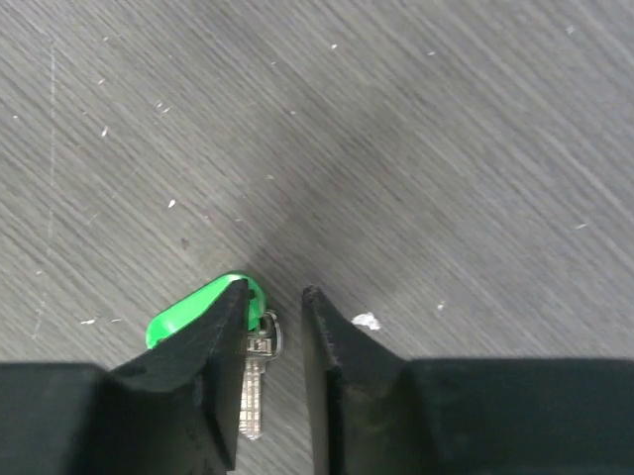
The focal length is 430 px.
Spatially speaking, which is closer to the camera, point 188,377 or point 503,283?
point 188,377

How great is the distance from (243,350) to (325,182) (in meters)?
0.065

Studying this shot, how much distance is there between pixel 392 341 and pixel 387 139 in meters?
0.073

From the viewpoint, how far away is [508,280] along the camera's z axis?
159 millimetres

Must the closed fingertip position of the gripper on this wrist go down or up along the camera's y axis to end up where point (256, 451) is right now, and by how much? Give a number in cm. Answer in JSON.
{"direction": "down", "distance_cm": 6.4}

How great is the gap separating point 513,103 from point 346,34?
0.203 ft

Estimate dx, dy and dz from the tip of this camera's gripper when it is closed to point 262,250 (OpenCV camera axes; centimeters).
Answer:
(-0.5, -1.5, 0.6)

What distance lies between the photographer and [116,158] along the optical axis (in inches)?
5.83

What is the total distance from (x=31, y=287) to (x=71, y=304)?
0.055ft

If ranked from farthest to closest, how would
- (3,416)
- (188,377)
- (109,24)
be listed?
(109,24) > (188,377) > (3,416)

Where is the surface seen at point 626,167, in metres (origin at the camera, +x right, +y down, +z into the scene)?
(0.106, -0.024, 0.156)

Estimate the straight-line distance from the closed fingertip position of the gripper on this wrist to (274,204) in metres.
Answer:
0.032

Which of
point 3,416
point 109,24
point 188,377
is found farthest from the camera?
point 109,24

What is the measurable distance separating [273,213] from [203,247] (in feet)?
0.094

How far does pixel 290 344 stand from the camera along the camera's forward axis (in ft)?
0.522

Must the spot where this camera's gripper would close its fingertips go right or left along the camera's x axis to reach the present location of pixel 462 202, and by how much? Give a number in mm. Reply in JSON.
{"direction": "right", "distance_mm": 66}

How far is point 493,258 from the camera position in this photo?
158 millimetres

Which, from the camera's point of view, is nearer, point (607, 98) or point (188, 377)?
point (188, 377)

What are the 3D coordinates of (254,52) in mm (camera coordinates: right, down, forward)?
(-22, -63, 146)

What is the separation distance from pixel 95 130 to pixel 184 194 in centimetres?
3.9

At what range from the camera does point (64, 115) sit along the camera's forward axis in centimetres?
14.6

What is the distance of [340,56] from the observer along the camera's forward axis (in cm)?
14.7

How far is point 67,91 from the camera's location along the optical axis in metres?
0.145

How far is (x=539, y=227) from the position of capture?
6.19 inches

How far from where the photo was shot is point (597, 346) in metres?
0.163

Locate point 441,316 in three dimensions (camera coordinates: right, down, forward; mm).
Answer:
(45, 29, 160)

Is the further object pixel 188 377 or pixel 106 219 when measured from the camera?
pixel 106 219
